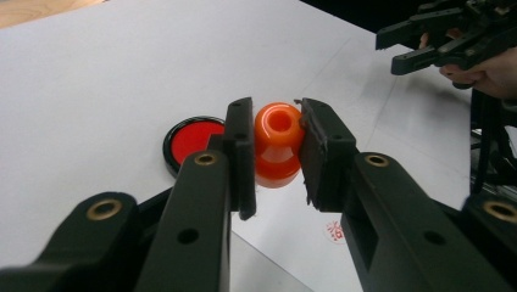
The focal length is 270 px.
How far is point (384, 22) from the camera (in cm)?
52.6
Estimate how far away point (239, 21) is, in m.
0.397
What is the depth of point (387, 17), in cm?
52.0
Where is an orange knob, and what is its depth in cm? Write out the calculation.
Position in the image: (278, 130)
Edge pixels: (279, 102), (279, 186)
Apparent span = 186 - 102 = 84 px
Real span ≈ 3.5 cm
Depth = focal length * real span / apparent span = 270 * 3.5 / 84 = 11.2 cm
